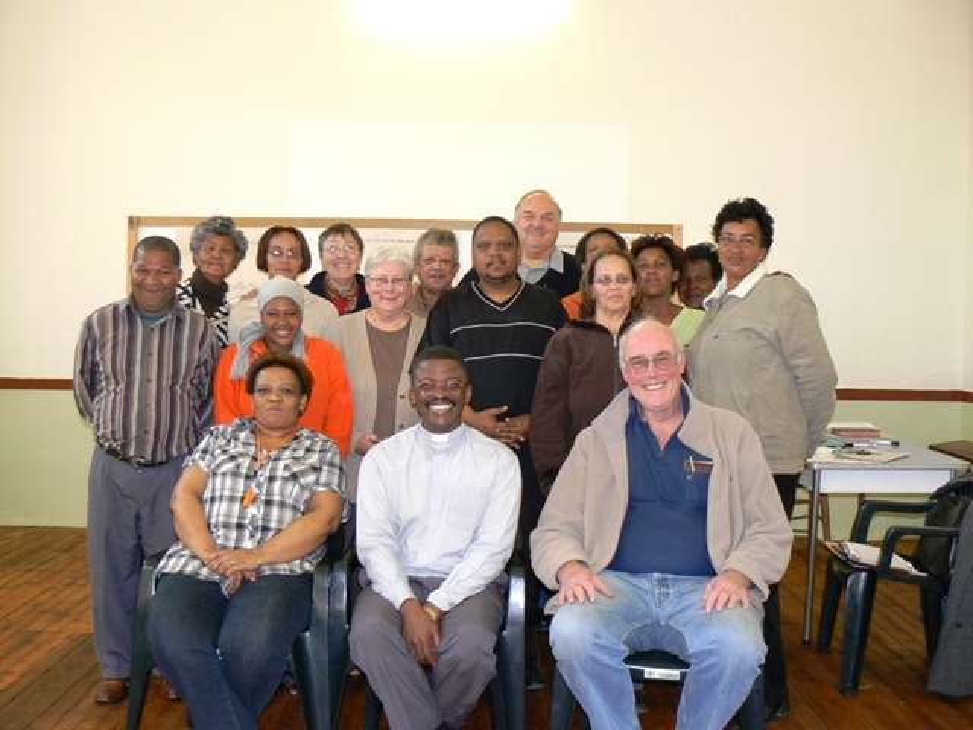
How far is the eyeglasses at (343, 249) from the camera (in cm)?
409.3
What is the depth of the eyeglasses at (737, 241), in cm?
348.4
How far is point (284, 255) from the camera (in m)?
4.127
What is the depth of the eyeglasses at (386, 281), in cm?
380.9
